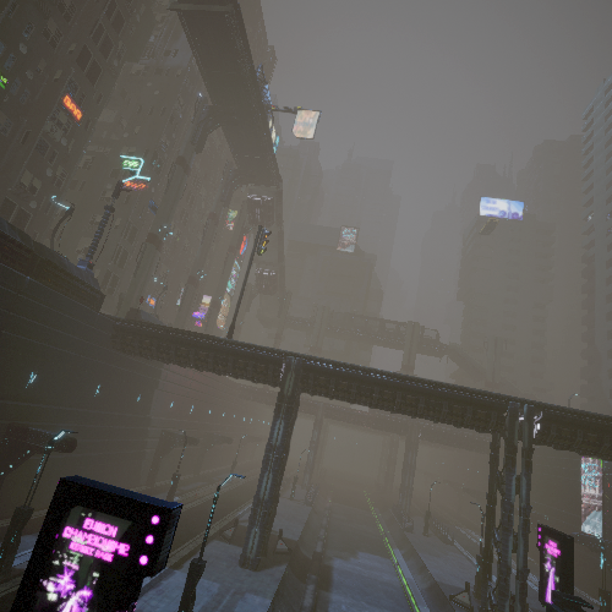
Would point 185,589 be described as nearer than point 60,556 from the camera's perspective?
No

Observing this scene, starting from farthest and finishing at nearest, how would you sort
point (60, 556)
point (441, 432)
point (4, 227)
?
point (441, 432) > point (4, 227) > point (60, 556)

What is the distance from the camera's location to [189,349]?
2559 cm

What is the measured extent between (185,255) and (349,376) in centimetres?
4222

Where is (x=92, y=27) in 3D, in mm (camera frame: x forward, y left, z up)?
(32170, 17939, 23342)

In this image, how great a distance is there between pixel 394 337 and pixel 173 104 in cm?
5134

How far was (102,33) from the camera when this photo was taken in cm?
3364

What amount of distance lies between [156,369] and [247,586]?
1904 centimetres

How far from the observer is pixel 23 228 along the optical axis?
96.9ft

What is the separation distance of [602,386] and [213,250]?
6438cm

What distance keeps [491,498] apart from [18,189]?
126 feet

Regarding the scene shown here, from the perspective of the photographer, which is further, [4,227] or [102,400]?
[102,400]

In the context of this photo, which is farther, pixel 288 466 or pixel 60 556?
pixel 288 466

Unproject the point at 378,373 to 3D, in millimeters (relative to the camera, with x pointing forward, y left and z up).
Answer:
(24625, -4508, -4230)

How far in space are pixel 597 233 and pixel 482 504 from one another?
164 ft

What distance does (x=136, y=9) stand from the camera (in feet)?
127

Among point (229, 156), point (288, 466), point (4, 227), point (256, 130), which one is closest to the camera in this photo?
point (4, 227)

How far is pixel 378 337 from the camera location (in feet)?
240

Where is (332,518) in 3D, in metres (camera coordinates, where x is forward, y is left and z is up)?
(46.02, -2.99, -24.74)

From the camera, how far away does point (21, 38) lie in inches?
1043

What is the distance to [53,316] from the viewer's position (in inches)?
831

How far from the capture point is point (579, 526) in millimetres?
37345

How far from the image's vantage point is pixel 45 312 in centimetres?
2057
